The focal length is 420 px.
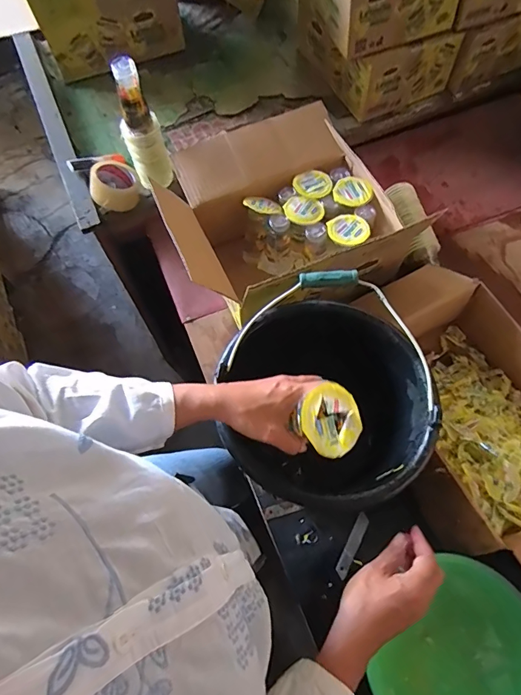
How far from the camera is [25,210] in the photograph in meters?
1.784

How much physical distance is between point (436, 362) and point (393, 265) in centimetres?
19.4

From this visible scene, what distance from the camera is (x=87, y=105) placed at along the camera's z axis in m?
1.027

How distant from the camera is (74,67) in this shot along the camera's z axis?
1.050m

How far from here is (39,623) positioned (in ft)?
0.629

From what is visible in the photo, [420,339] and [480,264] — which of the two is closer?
[420,339]

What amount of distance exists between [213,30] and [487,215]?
923 mm

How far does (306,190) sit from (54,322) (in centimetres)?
120.7

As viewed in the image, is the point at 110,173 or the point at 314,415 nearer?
the point at 314,415

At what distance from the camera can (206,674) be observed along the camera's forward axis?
0.792ft

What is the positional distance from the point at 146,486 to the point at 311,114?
0.747 metres

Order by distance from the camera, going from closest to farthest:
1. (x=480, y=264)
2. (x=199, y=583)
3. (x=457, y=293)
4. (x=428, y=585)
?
(x=199, y=583), (x=428, y=585), (x=457, y=293), (x=480, y=264)

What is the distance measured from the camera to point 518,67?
0.994m

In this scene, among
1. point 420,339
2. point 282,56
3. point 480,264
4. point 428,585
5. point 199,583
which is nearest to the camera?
point 199,583

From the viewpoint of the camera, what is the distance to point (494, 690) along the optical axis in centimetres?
54.8

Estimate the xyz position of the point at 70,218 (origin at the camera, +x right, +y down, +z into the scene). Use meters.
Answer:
(-0.822, -0.557, 1.800)

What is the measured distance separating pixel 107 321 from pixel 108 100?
810 millimetres

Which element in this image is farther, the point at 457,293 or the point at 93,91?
the point at 93,91

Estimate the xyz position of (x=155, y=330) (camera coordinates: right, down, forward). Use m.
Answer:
(-0.281, -0.045, 1.117)

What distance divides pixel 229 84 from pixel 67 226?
102.0cm

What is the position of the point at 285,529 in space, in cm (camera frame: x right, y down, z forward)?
(4.0, 29.4, 67.3)

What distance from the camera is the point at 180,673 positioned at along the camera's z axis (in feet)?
0.760

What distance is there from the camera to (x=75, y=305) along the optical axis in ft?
5.428
